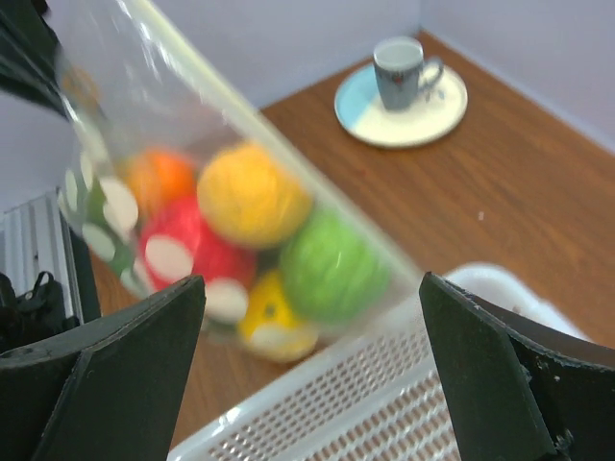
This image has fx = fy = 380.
Operator: I'm wondering how far point (x=424, y=406) is from the saucer at (x=402, y=128). Roughly is fine.
Robot: 40 cm
Operator: I'm wondering how far point (x=580, y=236) is from point (x=528, y=430). Roughly is fine.
Robot: 46 cm
Operator: I'm wondering how far point (x=455, y=43) is from point (x=467, y=441). Roughly is fine.
Robot: 73 cm
Operator: I'm wondering how far point (x=67, y=312) is from point (x=480, y=286). Roughly is fine.
Robot: 51 cm
Operator: What is the distance between the camera and the saucer at (x=402, y=128)? Roughly is fine.
Robot: 58 cm
